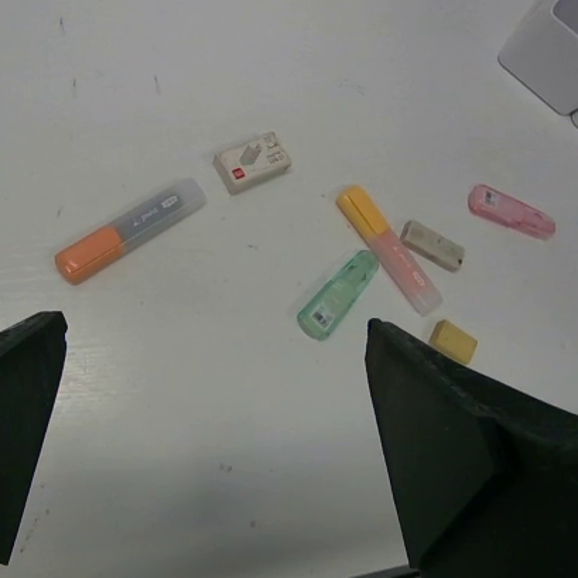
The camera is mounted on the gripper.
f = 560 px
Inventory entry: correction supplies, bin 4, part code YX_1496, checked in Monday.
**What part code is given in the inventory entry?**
YX_1496

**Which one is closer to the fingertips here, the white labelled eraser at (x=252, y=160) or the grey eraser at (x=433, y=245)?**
The white labelled eraser.

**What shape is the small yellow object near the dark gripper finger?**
It is a small rectangular block.

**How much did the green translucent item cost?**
Can't tell from the photo

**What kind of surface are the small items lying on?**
A white, scuffed flat surface

